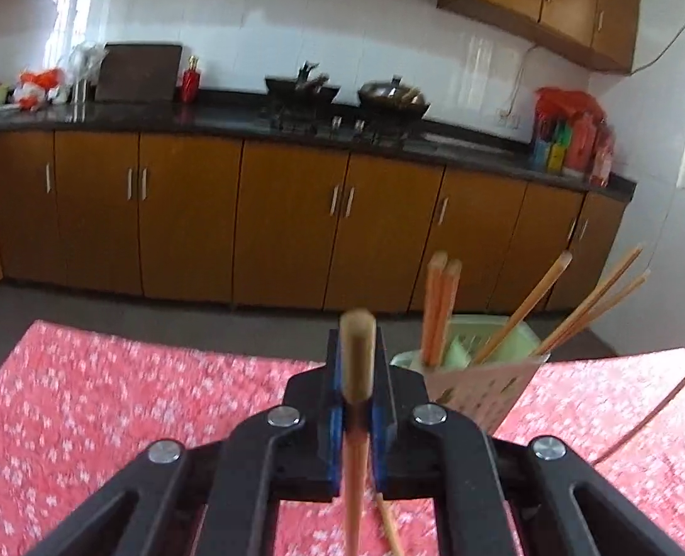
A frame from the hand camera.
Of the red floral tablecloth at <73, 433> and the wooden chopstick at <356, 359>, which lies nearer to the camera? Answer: wooden chopstick
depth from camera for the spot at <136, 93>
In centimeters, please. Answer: 147.4
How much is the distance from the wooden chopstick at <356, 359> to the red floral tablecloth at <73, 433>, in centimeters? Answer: 36.5
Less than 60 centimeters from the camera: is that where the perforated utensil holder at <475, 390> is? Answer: Yes
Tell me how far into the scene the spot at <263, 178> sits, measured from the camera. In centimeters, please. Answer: 130.9
